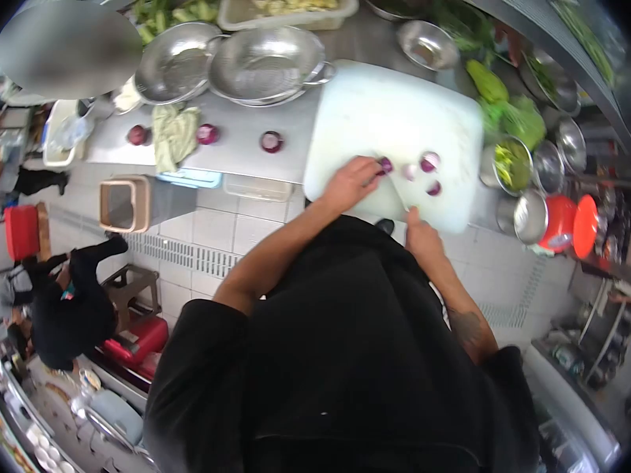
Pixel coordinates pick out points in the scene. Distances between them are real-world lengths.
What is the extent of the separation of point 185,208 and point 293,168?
3.332ft

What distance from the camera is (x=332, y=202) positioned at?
451mm

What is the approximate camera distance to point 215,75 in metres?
0.39

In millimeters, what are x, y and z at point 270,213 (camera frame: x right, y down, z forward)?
(-260, -130, 1389)

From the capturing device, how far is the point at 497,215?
1.664 ft

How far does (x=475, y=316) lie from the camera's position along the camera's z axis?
0.35 m

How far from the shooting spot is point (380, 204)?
488 millimetres

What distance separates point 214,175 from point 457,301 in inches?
38.25

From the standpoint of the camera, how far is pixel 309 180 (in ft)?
1.67

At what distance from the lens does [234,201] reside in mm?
1371

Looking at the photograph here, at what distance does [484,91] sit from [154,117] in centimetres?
84.5

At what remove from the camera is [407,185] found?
0.47m

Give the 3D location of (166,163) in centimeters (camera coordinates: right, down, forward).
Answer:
(-37.9, -18.9, 51.9)

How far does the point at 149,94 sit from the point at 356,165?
536mm

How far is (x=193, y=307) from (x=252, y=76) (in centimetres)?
48.6

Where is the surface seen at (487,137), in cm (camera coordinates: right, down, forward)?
(41.6, -24.2, 44.8)

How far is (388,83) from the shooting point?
44.9cm
